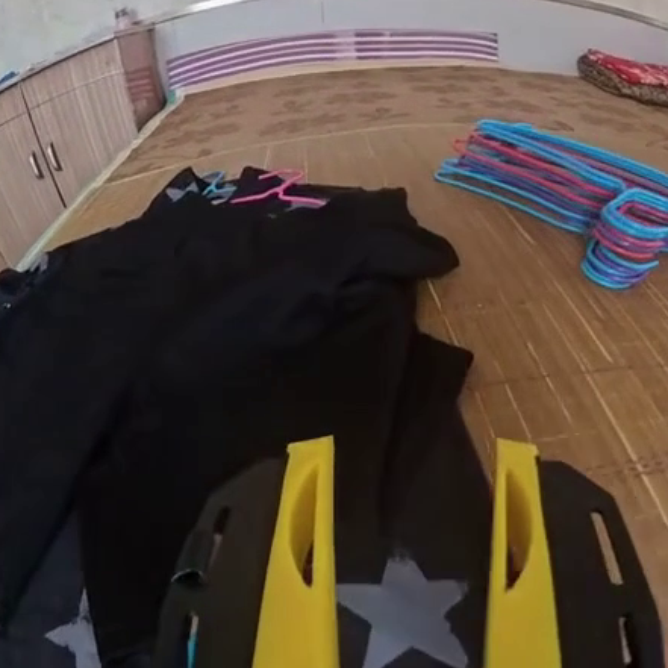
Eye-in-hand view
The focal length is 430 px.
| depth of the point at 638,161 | 69.3 centimeters. |
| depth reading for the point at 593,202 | 40.8 centimeters. |
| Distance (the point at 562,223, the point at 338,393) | 35.1 centimeters. |
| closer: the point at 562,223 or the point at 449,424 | The point at 449,424. |
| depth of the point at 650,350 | 29.4 centimeters. |
